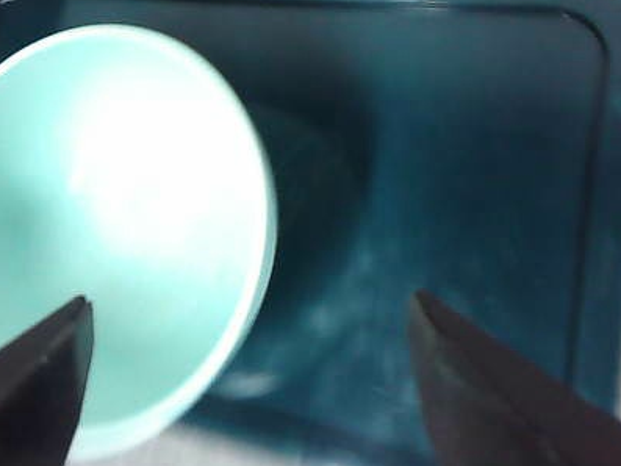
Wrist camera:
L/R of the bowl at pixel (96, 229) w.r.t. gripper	Left.
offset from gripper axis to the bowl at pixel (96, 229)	Left by 5.7 cm and down by 5.2 cm.
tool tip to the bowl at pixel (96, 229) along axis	13.1 cm.
